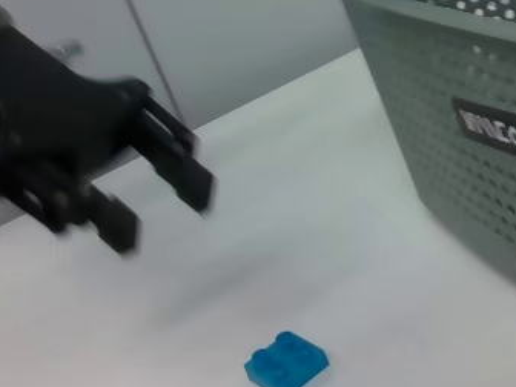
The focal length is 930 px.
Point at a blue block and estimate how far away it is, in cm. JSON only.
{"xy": [284, 366], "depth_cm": 47.7}
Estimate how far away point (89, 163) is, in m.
0.47
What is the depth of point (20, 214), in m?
0.91
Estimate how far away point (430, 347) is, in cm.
46.4
